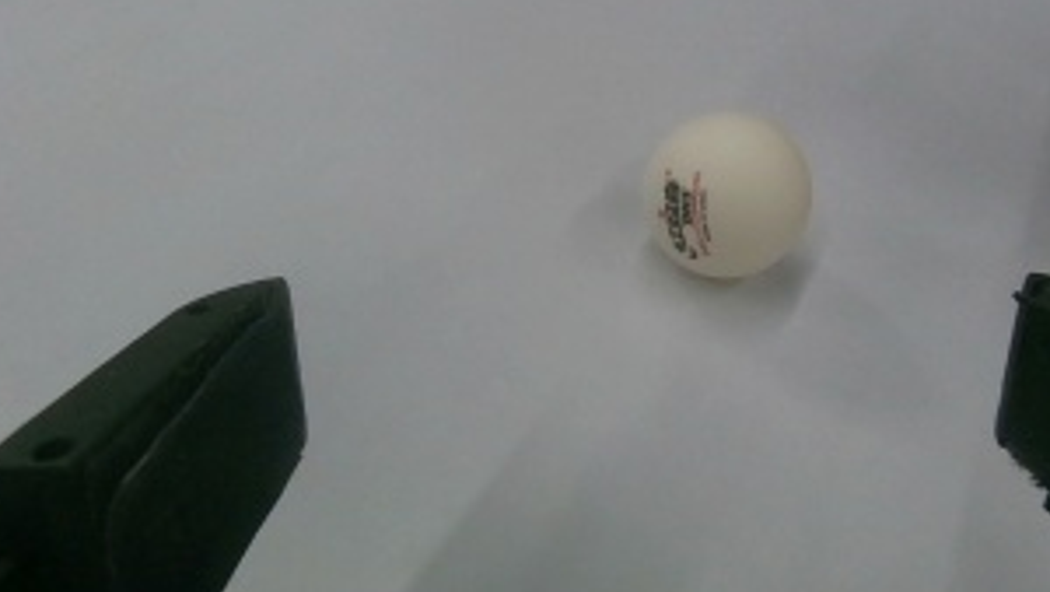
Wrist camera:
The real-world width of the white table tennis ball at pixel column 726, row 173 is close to 37mm.
